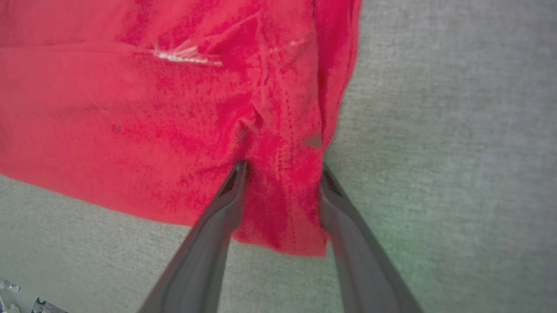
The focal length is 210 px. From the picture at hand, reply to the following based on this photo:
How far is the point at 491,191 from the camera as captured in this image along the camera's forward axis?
0.081 metres

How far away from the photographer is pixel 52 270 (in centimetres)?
14.2

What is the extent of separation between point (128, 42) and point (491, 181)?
0.181 metres

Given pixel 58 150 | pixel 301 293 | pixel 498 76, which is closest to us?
pixel 498 76

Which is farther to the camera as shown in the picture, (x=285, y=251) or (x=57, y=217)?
(x=57, y=217)

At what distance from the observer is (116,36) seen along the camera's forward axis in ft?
0.365

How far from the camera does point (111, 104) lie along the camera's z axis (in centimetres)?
11.2

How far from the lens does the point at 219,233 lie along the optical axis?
0.235ft

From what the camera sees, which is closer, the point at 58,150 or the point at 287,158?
the point at 287,158

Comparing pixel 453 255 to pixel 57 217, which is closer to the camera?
pixel 453 255

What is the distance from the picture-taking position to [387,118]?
0.286 feet

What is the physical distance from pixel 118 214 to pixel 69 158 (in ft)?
0.160

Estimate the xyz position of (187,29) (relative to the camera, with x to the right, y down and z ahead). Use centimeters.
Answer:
(-4.4, -6.0, 10.2)

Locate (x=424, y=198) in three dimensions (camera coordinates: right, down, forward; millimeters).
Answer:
(61, 19, 87)

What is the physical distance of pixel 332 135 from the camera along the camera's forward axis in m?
0.092

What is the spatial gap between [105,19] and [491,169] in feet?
0.655

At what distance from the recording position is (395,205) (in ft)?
0.293

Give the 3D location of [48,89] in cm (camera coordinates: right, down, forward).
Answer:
(-13.9, -3.9, 12.2)

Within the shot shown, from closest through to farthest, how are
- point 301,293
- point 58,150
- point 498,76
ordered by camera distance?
point 498,76 → point 301,293 → point 58,150

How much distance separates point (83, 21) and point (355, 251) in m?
0.181

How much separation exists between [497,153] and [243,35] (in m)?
0.115

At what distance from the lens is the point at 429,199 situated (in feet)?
0.283
